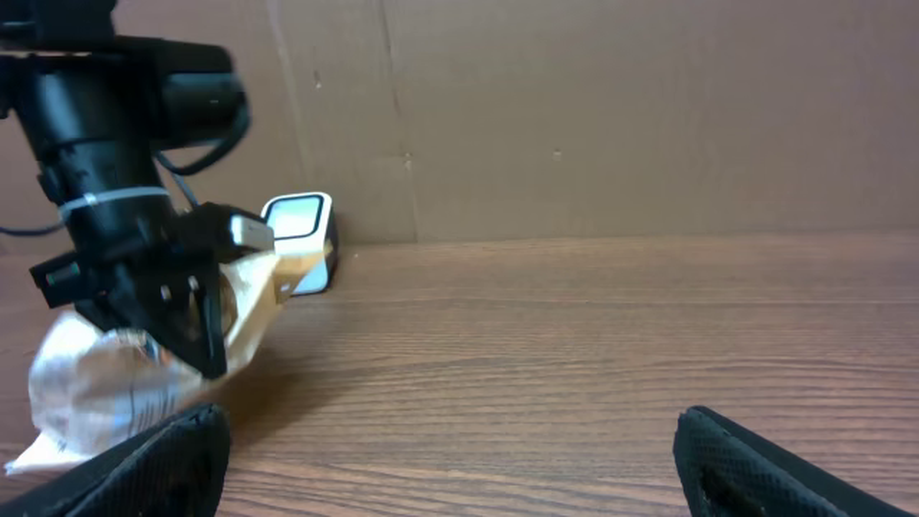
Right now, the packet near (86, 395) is 10.5 inches from the gripper tips.
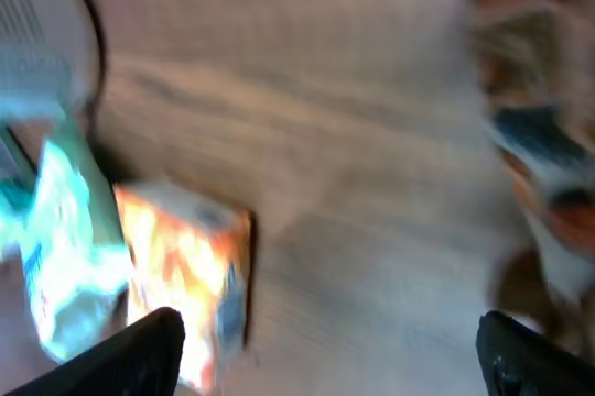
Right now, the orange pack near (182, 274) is 2.4 inches from the gripper tips.
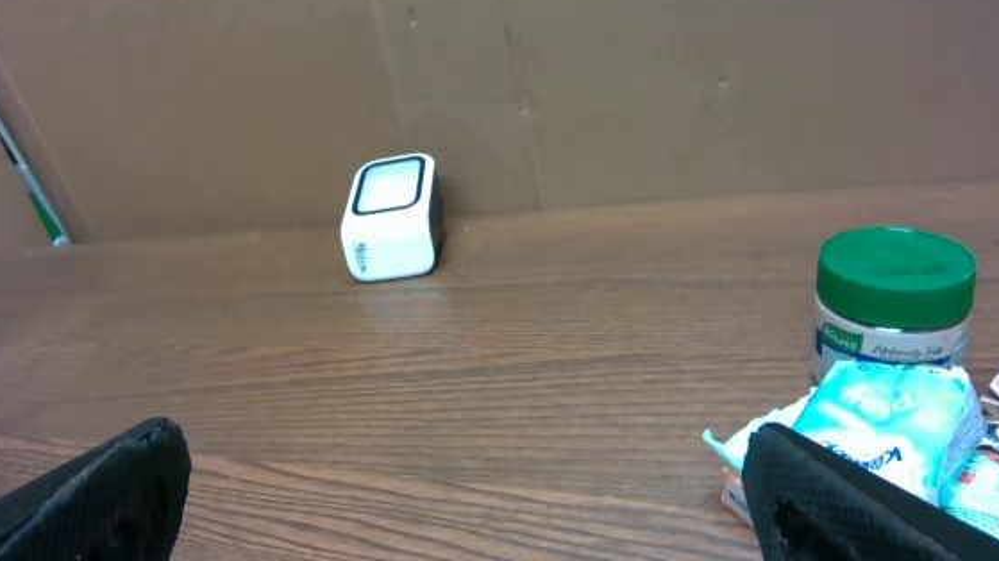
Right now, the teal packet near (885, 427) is 7.6 inches from the gripper tips.
